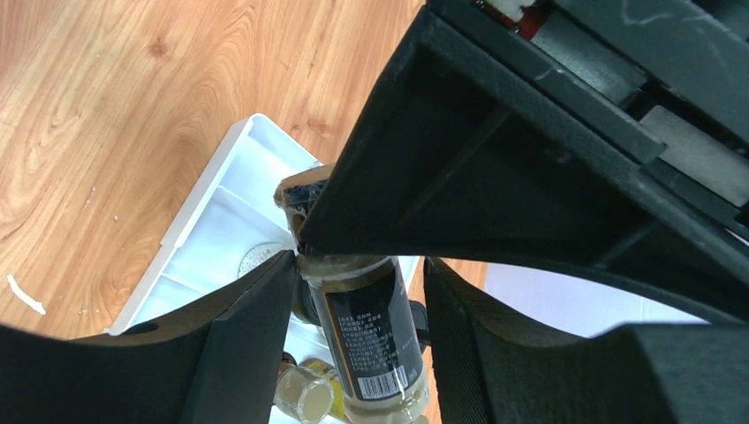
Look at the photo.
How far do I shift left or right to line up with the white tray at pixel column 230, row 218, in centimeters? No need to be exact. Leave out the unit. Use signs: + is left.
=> 12
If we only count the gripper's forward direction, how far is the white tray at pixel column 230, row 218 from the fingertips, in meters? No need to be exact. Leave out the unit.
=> 0.14
